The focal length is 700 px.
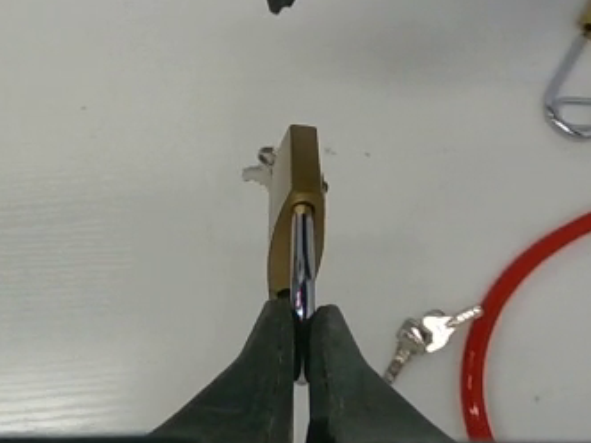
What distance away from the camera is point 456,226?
0.418 meters

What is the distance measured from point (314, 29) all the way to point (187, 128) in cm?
10.5

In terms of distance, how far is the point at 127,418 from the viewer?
0.352 meters

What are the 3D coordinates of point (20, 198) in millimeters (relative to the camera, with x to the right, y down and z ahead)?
(-146, -12, 372)

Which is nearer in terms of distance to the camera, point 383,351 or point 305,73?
point 383,351

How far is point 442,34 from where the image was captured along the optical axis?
0.454 metres

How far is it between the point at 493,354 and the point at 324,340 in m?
0.307

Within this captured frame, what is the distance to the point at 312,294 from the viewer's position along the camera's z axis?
14.8 cm

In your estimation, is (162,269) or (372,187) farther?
(372,187)

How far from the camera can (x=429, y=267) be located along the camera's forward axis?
0.407 metres

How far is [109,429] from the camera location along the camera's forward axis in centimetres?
34.9

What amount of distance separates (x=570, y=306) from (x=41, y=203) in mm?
312

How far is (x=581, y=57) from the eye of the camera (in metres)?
0.471

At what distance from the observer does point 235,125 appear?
40.8 cm

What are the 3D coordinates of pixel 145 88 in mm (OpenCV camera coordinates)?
(-86, -77, 404)

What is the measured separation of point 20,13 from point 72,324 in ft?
0.598

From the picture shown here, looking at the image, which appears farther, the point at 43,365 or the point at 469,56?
the point at 469,56

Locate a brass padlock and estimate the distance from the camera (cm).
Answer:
(301, 207), 16.0 cm

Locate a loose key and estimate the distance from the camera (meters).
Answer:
[431,330], 0.392 meters
